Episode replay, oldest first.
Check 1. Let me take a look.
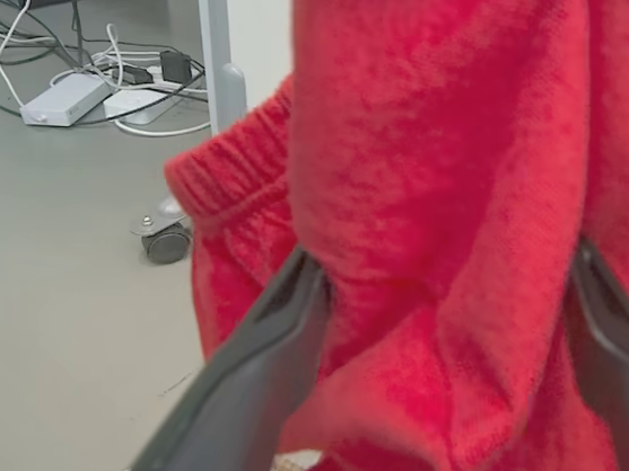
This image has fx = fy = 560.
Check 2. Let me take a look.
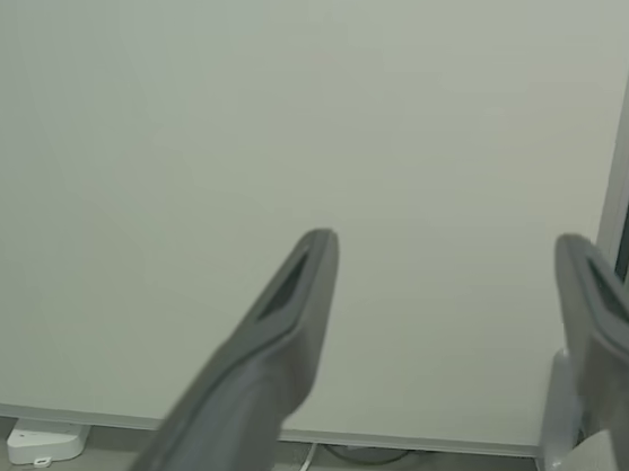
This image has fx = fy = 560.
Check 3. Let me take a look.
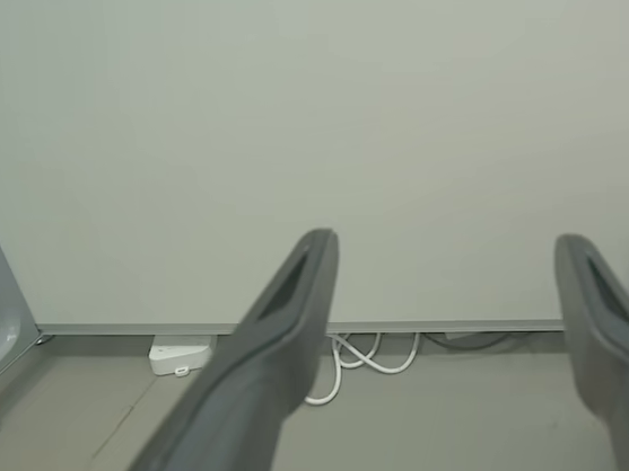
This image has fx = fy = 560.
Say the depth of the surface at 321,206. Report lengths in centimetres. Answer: ~75.8 centimetres
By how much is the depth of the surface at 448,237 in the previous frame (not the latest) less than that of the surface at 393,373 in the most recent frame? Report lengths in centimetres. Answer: 19.9 centimetres
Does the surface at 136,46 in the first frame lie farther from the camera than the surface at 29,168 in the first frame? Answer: yep
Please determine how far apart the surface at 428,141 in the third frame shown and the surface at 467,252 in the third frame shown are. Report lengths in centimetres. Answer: ~16.9 centimetres
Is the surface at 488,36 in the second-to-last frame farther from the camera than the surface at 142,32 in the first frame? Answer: nope
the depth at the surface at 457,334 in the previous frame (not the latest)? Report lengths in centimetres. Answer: ~68.5 centimetres
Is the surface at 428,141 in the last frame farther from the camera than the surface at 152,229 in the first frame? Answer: nope
